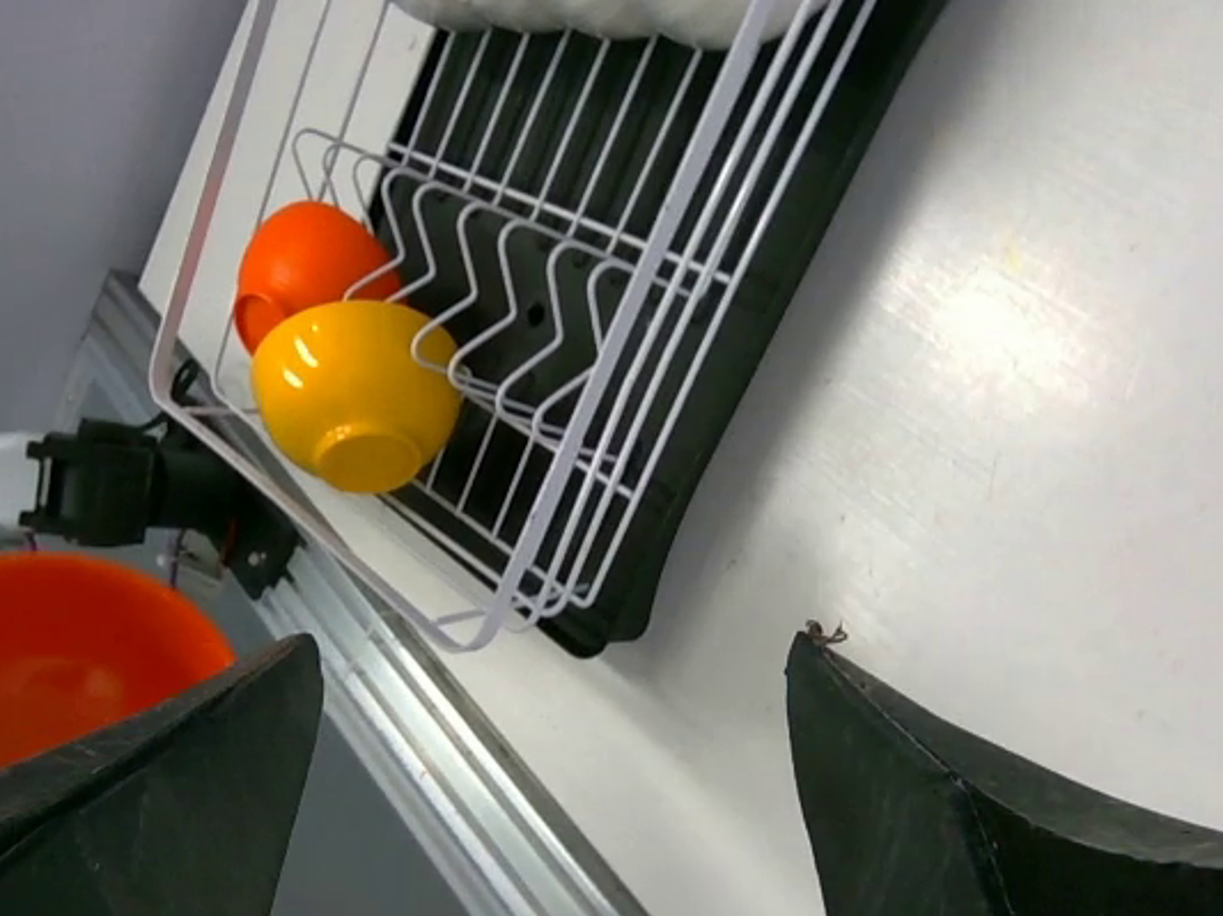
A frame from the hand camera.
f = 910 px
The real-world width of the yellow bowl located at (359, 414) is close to 9 centimeters.
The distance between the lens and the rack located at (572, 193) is 47 centimeters.
